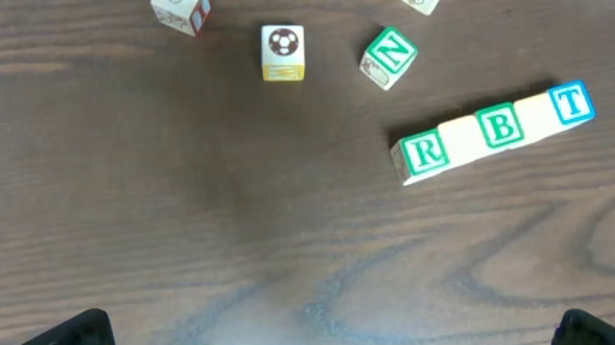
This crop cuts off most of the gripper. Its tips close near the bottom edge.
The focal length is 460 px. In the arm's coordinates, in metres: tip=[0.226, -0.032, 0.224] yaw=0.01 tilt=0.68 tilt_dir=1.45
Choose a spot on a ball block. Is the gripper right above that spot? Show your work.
Ball block: pixel (180, 2)
Where the gripper would land: (294, 295)
Gap right in the image ≈ -0.087 m
Gap up in the image ≈ 0.201 m
Image right, in the arm's axes = (cos(yaw), sin(yaw)) = (cos(0.01), sin(0.01)) = (1.000, 0.010)
Image up, in the arm's axes = (-sin(yaw), cos(yaw)) = (-0.010, 1.000)
Move = gap right × image right + gap up × image up = -0.087 × (1.000, 0.010) + 0.201 × (-0.010, 1.000) = (-0.089, 0.200) m
Target = tip + move = (0.226, -0.032) + (-0.089, 0.200) = (0.137, 0.168) m
Length of the move = √((-0.089)² + 0.200²) = 0.219 m
Lined up (within 0.02 m)? 0.219 ≥ 0.02, so no
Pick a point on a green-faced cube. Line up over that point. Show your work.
Green-faced cube: pixel (390, 54)
Where the gripper would land: (294, 295)
Gap right in the image ≈ 0.064 m
Gap up in the image ≈ 0.169 m
Image right, in the arm's axes = (cos(yaw), sin(yaw)) = (cos(0.01), sin(0.01)) = (1.000, 0.010)
Image up, in the arm's axes = (-sin(yaw), cos(yaw)) = (-0.010, 1.000)
Move = gap right × image right + gap up × image up = 0.064 × (1.000, 0.010) + 0.169 × (-0.010, 1.000) = (0.062, 0.170) m
Target = tip + move = (0.226, -0.032) + (0.062, 0.170) = (0.288, 0.138) m
Length of the move = √(0.062² + 0.170²) = 0.181 m
Lined up before moving (within 0.02 m)? 0.181 ≥ 0.02, so no
